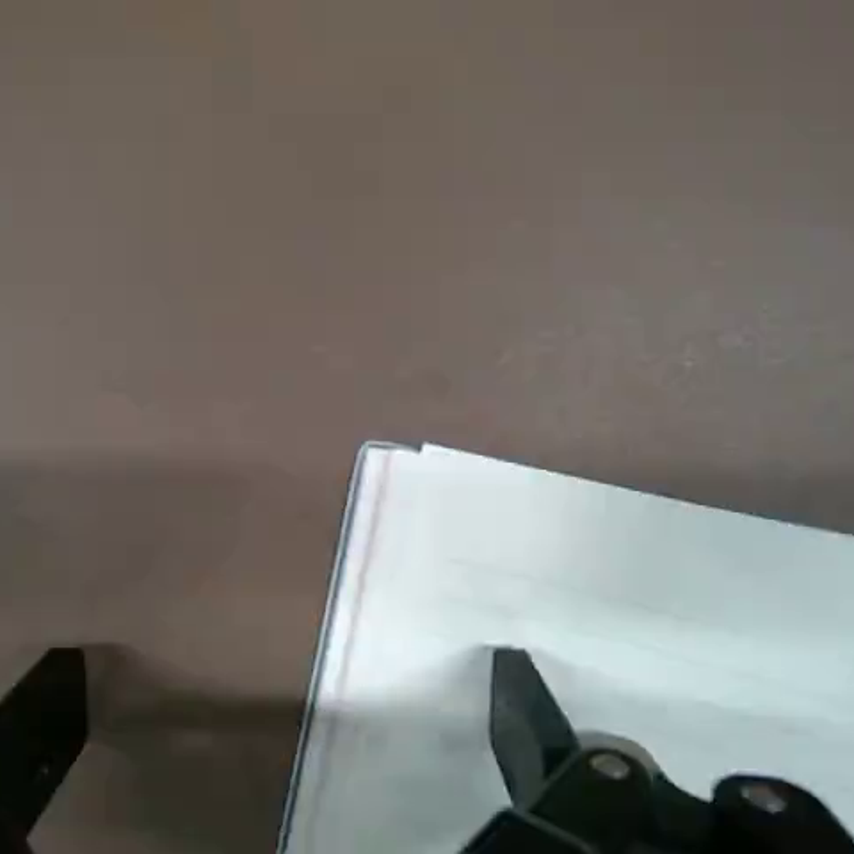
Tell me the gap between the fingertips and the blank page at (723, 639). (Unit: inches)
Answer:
About 4 in.
